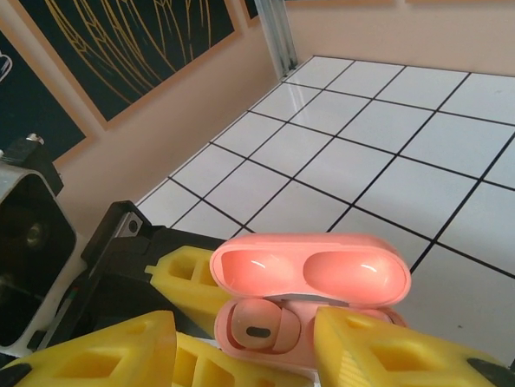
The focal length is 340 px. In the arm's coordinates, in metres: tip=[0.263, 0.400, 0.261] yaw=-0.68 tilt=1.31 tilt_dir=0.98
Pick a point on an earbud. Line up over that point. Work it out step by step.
Earbud: at (261, 326)
Spot straight below the gripper: (261, 350)
Gap right in the image ≈ 0.001 m
Gap up in the image ≈ 0.006 m
Image right, in the arm's axes = (cos(yaw), sin(yaw)) = (cos(-0.68), sin(-0.68)) = (0.778, -0.629)
Image up, in the arm's axes = (-sin(yaw), cos(yaw)) = (0.629, 0.778)
Move = gap right * image right + gap up * image up = 0.001 * (0.778, -0.629) + 0.006 * (0.629, 0.778) = (0.005, 0.004) m
Goal = tip + move = (0.263, 0.400) + (0.005, 0.004) = (0.268, 0.404) m
Length of the move = sqrt(0.005^2 + 0.004^2) = 0.006 m
Lined up before the move (within 0.02 m)? 0.006 < 0.02, so yes
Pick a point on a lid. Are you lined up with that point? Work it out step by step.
Lid: at (350, 270)
Spot straight below the gripper: (261, 350)
Gap right in the image ≈ 0.031 m
Gap up in the image ≈ 0.014 m
Image right, in the arm's axes = (cos(yaw), sin(yaw)) = (cos(-0.68), sin(-0.68)) = (0.778, -0.629)
Image up, in the arm's axes = (-sin(yaw), cos(yaw)) = (0.629, 0.778)
Move = gap right * image right + gap up * image up = 0.031 * (0.778, -0.629) + 0.014 * (0.629, 0.778) = (0.033, -0.009) m
Goal = tip + move = (0.263, 0.400) + (0.033, -0.009) = (0.296, 0.391) m
Length of the move = sqrt(0.033^2 + (-0.009)^2) = 0.034 m
Lined up (within 0.02 m)? 0.034 >= 0.02, so no
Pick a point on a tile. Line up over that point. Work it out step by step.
Tile: at (415, 194)
Spot straight below the gripper: (261, 350)
Gap right in the image ≈ 0.134 m
Gap up in the image ≈ 0.254 m
Image right, in the arm's axes = (cos(yaw), sin(yaw)) = (cos(-0.68), sin(-0.68)) = (0.778, -0.629)
Image up, in the arm's axes = (-sin(yaw), cos(yaw)) = (0.629, 0.778)
Move = gap right * image right + gap up * image up = 0.134 * (0.778, -0.629) + 0.254 * (0.629, 0.778) = (0.264, 0.113) m
Goal = tip + move = (0.263, 0.400) + (0.264, 0.113) = (0.527, 0.513) m
Length of the move = sqrt(0.264^2 + 0.113^2) = 0.287 m
Lined up before the move (within 0.02 m)? 0.287 >= 0.02, so no
